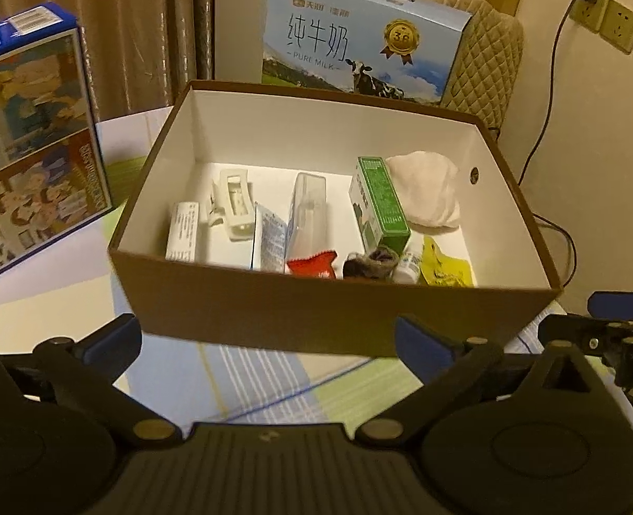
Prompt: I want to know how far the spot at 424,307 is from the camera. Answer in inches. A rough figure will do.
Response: The camera is 11 in from the spot at 424,307.

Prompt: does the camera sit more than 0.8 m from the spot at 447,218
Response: no

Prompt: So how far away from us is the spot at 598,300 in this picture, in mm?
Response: 217 mm from the camera.

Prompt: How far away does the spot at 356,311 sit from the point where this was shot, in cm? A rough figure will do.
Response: Looks like 27 cm.

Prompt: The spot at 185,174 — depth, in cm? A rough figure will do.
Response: Close to 42 cm.

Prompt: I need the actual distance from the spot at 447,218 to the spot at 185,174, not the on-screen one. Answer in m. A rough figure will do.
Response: Roughly 0.30 m.

